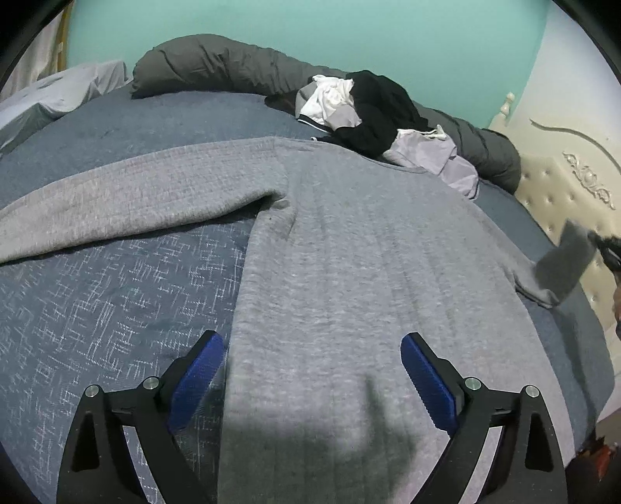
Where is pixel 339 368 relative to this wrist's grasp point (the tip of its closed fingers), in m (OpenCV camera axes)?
(0.021, 0.040, 0.030)

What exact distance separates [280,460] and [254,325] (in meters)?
0.094

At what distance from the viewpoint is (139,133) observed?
1.045 feet

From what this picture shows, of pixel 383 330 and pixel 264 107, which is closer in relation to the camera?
pixel 383 330

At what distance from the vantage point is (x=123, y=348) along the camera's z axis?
0.400 feet

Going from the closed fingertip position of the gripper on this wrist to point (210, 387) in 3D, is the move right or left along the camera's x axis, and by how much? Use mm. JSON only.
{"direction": "left", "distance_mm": 66}

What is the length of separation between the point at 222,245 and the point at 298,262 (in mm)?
72

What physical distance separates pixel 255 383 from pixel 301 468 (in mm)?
63

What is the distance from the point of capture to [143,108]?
0.416m

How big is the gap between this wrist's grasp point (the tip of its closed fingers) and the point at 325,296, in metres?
0.075

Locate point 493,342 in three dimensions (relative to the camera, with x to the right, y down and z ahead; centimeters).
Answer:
(22.3, 9.5, 21.9)

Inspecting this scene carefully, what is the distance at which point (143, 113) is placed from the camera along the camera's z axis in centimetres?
39.5

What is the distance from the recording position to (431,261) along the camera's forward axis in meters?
0.279

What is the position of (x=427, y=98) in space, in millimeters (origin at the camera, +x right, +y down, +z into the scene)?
(612, -868, 916)

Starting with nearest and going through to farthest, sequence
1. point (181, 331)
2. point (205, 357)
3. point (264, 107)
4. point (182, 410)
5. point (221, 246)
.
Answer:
point (182, 410) → point (205, 357) → point (181, 331) → point (221, 246) → point (264, 107)

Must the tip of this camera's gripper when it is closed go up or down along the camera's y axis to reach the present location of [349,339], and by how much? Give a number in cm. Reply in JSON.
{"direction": "down", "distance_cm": 2.4}

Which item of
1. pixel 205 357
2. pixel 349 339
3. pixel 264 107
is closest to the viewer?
pixel 205 357

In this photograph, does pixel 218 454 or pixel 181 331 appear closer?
pixel 218 454

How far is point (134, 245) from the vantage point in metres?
0.176

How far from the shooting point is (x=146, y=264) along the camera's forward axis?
6.69 inches

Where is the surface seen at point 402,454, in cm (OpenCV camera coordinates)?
(6.5, 13.5, 12.1)

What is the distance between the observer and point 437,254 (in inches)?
11.62

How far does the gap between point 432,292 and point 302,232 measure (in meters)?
0.158

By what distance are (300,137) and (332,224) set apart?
0.944 feet

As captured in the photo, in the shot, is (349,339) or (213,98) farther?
(213,98)

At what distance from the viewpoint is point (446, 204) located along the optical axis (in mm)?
395

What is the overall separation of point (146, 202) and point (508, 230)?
0.854 metres
